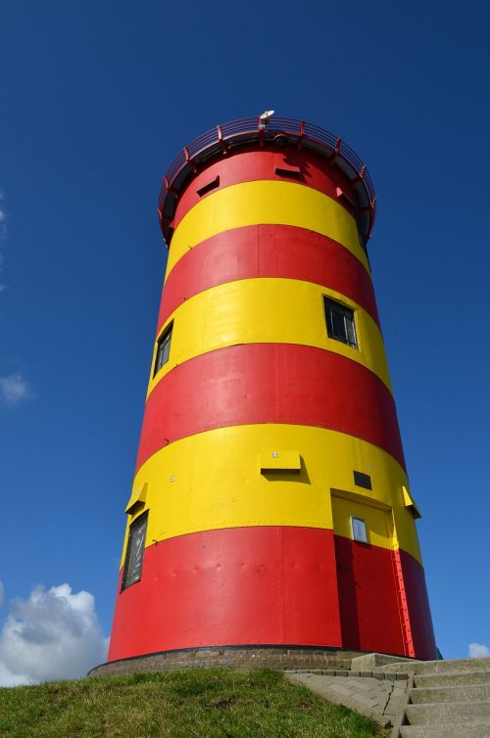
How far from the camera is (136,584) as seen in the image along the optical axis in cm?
1283

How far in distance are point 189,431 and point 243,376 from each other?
1743mm

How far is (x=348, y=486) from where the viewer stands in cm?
1251

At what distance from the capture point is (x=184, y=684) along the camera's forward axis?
8336 mm

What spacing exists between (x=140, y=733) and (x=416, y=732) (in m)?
3.02

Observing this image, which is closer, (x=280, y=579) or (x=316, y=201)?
(x=280, y=579)

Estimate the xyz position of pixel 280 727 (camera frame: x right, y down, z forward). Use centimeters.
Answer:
(40, 399, 659)

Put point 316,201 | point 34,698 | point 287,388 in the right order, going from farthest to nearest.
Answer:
1. point 316,201
2. point 287,388
3. point 34,698

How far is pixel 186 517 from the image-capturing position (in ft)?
40.0

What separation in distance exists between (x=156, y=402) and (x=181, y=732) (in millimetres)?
9523

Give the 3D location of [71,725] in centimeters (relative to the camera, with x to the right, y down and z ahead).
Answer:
(-213, 438, 728)

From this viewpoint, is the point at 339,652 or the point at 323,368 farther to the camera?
the point at 323,368

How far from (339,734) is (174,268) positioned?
1394cm

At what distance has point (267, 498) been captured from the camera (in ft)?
38.9

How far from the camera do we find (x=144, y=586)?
1245cm

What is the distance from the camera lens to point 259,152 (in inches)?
722

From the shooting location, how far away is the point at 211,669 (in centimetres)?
954

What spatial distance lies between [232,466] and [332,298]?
18.7ft

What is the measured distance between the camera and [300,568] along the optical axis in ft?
36.8

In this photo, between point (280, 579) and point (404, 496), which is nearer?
point (280, 579)

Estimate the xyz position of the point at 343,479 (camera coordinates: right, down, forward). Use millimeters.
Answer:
(2082, 2330, 12547)

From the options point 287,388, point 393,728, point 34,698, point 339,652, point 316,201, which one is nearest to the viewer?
point 393,728

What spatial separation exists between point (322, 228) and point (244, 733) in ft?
43.8
